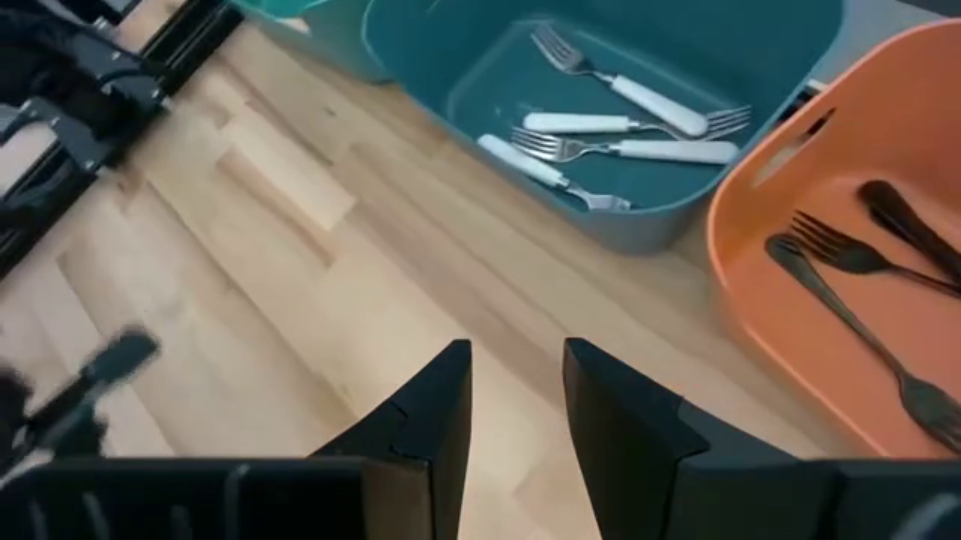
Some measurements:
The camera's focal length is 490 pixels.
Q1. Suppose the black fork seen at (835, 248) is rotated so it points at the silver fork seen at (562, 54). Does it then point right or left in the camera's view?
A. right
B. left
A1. B

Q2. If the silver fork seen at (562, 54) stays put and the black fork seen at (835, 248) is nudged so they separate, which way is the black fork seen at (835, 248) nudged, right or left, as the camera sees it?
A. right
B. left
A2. A

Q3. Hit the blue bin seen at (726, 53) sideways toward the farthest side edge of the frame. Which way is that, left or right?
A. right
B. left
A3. B

